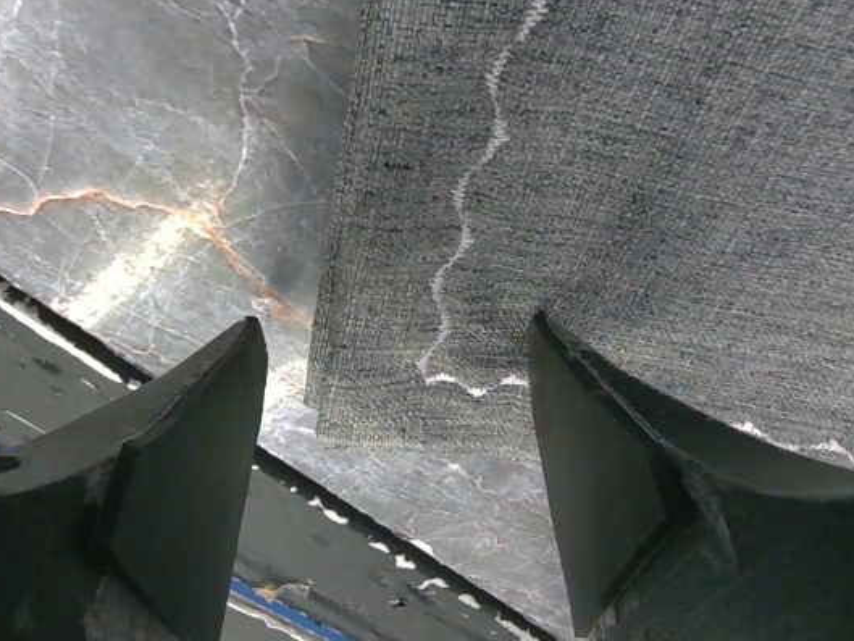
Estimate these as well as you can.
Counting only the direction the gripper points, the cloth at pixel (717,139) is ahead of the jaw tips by 9mm.
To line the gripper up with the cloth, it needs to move 55mm to the right.
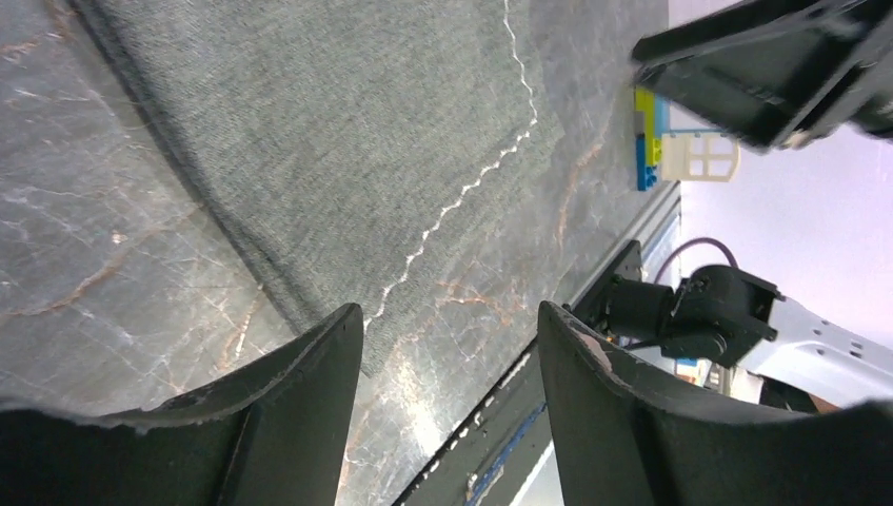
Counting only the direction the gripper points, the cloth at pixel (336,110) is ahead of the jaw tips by 107mm.
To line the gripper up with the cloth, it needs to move 52mm to the left.
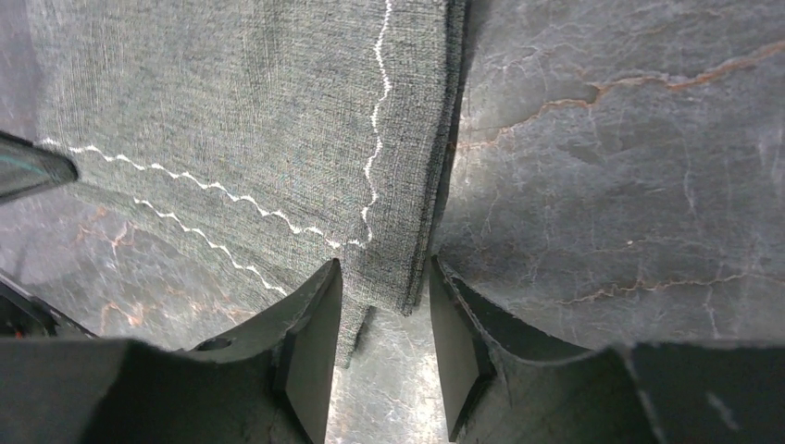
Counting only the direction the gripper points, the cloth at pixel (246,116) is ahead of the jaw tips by 63mm.
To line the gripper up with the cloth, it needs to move 60mm to the left.
